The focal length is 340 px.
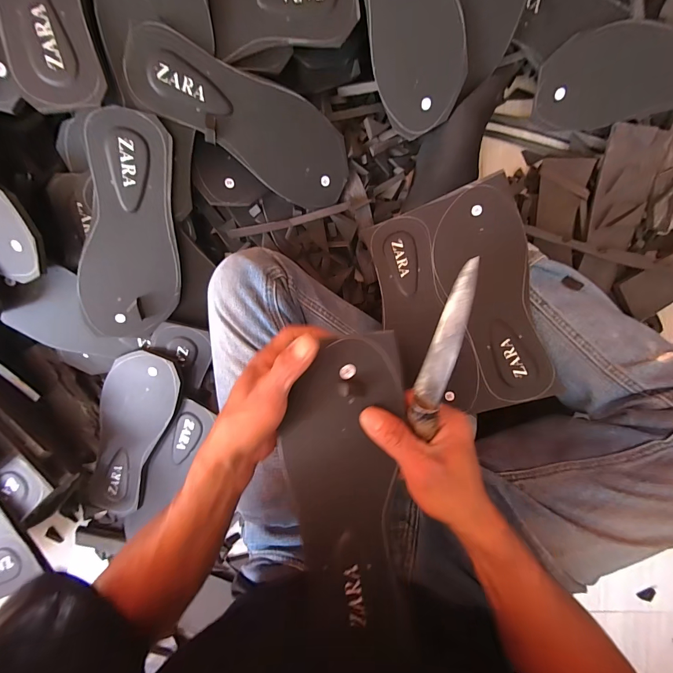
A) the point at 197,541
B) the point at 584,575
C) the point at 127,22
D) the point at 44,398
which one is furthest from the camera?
the point at 44,398

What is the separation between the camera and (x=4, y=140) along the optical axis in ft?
1.13

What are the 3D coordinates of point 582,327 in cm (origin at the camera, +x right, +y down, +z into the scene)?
(27.0, -1.0, 36.8)

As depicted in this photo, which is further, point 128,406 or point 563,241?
point 128,406

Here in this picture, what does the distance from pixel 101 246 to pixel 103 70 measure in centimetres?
16.7

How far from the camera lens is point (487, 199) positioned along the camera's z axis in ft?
1.26

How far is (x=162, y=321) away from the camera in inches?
16.65

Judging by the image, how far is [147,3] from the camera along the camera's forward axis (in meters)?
0.31

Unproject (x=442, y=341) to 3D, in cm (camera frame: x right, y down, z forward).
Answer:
(6.8, 0.3, 21.5)

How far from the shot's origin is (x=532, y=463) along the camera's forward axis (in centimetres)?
37.5

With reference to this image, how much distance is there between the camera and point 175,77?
332 millimetres

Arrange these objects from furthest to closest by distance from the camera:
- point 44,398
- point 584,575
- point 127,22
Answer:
point 44,398, point 584,575, point 127,22

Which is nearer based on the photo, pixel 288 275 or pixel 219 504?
pixel 219 504

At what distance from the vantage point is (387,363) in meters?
0.26

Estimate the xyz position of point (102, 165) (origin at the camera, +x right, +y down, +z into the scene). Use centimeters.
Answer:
(-24.1, -17.6, 34.4)

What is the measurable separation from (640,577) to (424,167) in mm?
670

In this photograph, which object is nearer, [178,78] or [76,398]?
[178,78]

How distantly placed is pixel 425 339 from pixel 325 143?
26.3cm

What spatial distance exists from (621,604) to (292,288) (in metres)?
0.66

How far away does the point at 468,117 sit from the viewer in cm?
39.4

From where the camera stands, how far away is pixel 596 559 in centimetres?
34.1

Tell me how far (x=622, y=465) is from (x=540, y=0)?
51.3 centimetres

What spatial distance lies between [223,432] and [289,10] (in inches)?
16.42
